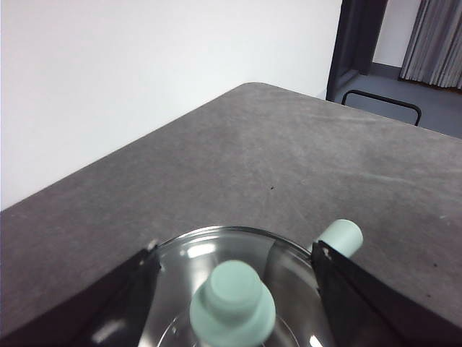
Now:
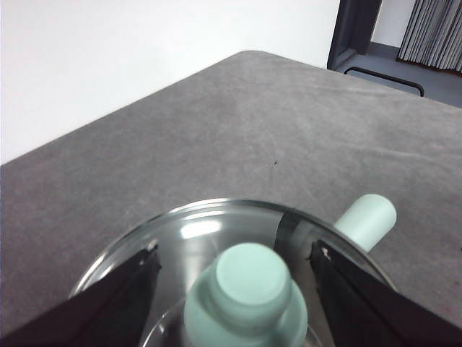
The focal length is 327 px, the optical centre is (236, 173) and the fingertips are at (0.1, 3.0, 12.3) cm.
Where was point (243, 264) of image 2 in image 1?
[229, 275]
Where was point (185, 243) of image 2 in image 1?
[191, 261]
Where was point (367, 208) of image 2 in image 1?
[338, 231]
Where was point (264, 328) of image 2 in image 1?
[243, 318]
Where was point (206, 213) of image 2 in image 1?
[208, 237]
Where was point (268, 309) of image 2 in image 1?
[245, 305]
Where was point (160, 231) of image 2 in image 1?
[171, 252]
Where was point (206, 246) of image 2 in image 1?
[208, 263]
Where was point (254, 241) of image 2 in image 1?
[239, 259]
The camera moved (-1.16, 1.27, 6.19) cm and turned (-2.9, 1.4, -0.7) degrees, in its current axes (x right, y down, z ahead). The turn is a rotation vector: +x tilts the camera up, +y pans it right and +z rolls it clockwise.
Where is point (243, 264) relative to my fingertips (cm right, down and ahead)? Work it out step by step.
In image 1: (229, 275)
Lens distortion: small
With the camera's turn undone = (229, 275) rotated by (2.9, -1.4, 0.7) degrees = (220, 257)
Disparity in x = 220 - 243 = -23 px
Pixels from centre = 220 - 236 = -16 px
Depth = (focal length × move right - pixels from centre × move ahead) / disparity = (327 × (-1.16) - (-16) × 6.19) / (-23) = (-379.32 - (-99.04)) / (-23) = -280.28 / (-23) = 12.2 cm
Right of the camera = (x - centre x) × depth / focal length = (243 - 236) × 12.2 / 327 = 0.3 cm
Down from the camera = (y - centre y) × depth / focal length = (264 - 173) × 12.2 / 327 = 3.4 cm
Offset = (right, down, depth) - fingertips = (0.3, 3.4, 12.2) - (0.1, 3.0, 12.3) = (0.2, 0.4, -0.1) cm
Between the fingers? yes
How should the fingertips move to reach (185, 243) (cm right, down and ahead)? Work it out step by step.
In image 1: (191, 261)
Lens distortion: small
With the camera's turn undone = (191, 261) rotated by (2.9, -1.4, 0.7) degrees = (182, 243)
Disparity in x = 182 - 185 = -3 px, too small to triangulate
Depth by eye ≈ 19.1 cm
Right of the camera = (x - centre x) × depth / focal length = (185 - 236) × 19.1 / 327 = -3.0 cm
Down from the camera = (y - centre y) × depth / focal length = (243 - 173) × 19.1 / 327 = 4.1 cm
Offset = (right, down, depth) - fingertips = (-3.0, 4.1, 19.1) - (0.1, 3.0, 12.3) = (-3.1, 1.1, 6.8) cm
Between the fingers? no
